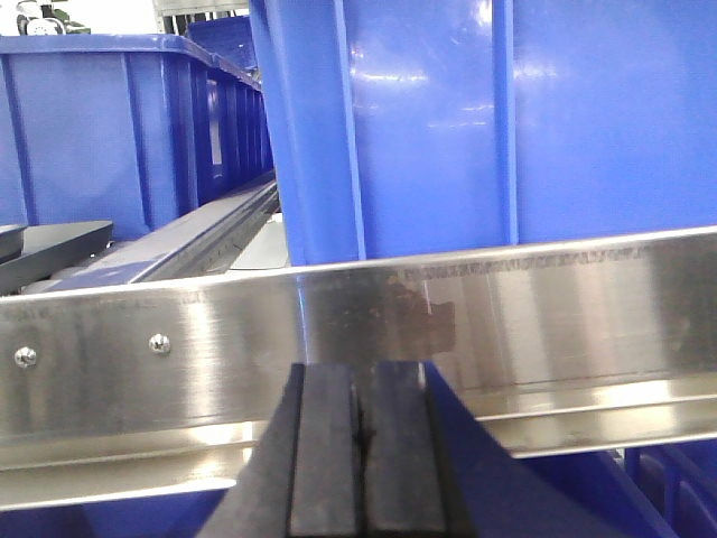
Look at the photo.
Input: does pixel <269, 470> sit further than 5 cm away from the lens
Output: Yes.
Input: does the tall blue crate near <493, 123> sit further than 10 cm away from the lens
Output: Yes.
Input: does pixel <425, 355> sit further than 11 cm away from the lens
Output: Yes.
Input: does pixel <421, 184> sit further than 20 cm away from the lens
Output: Yes.
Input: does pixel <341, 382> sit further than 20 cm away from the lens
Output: No.
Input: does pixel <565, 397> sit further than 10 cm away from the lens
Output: Yes.
